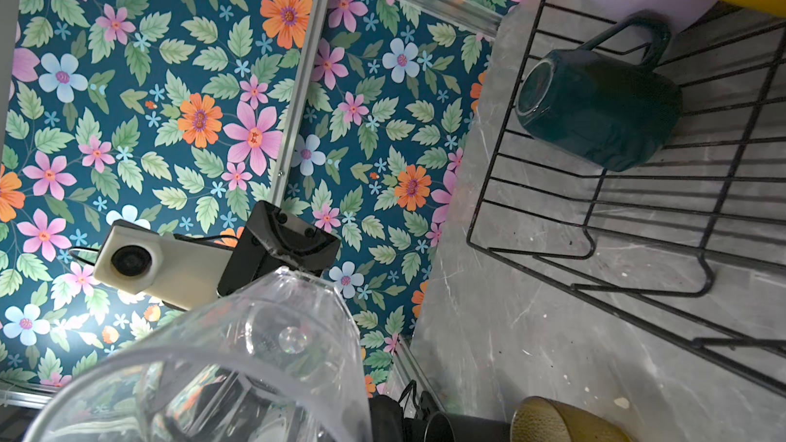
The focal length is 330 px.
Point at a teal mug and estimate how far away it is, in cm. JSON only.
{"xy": [595, 105], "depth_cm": 27.1}
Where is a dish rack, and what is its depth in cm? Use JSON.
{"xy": [728, 216], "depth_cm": 24.4}
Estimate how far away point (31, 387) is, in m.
0.731
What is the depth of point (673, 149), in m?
0.298
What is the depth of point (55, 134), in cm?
67.6
